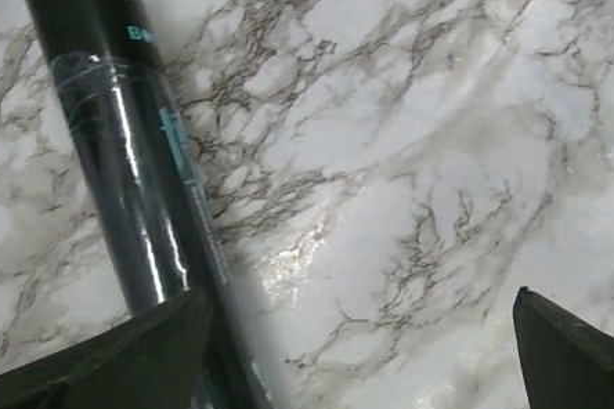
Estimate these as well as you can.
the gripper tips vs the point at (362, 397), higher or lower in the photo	higher
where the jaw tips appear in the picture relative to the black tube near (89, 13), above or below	below
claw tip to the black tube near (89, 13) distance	27.6 cm
